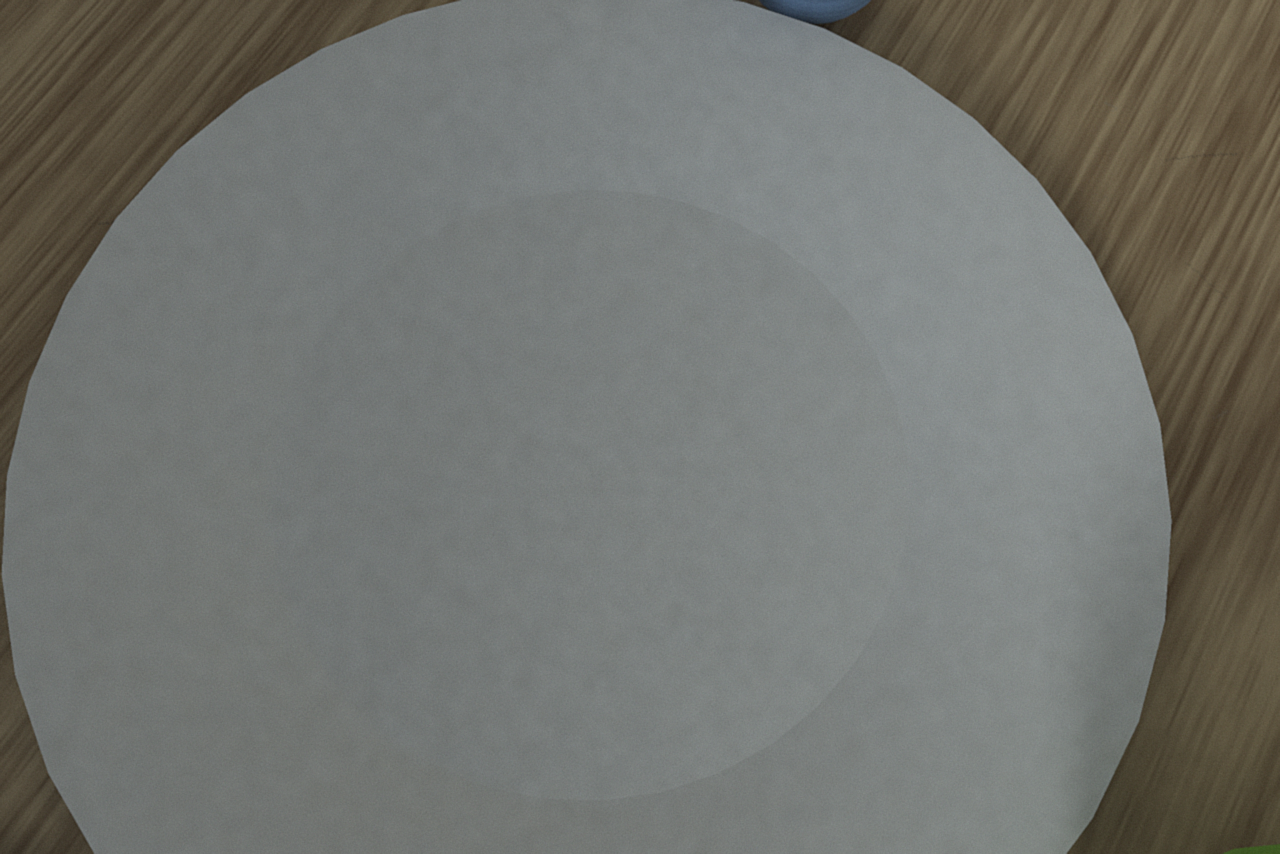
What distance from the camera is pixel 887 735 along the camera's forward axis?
9.93 inches

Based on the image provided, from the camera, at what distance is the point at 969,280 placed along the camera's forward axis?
286 millimetres

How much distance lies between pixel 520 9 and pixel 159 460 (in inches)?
5.75

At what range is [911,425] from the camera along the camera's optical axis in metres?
0.28

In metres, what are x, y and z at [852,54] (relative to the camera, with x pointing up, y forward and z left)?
(0.096, 0.304, -0.054)

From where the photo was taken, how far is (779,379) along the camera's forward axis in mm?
286

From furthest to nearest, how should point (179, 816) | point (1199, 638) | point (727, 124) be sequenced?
point (727, 124) → point (1199, 638) → point (179, 816)

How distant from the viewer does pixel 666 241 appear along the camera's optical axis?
29.9cm

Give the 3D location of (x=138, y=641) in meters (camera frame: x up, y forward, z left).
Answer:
(-0.046, 0.256, 0.108)

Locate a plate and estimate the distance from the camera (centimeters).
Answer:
[587, 463], 27.8 centimeters

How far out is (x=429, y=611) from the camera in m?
0.27

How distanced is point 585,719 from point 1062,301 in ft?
0.48

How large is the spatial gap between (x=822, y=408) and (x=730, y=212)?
0.06 meters

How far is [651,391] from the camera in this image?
0.934 ft

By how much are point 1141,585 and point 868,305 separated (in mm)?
90

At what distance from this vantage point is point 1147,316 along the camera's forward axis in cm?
29.6

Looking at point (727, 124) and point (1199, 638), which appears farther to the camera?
point (727, 124)

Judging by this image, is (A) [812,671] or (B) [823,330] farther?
(B) [823,330]
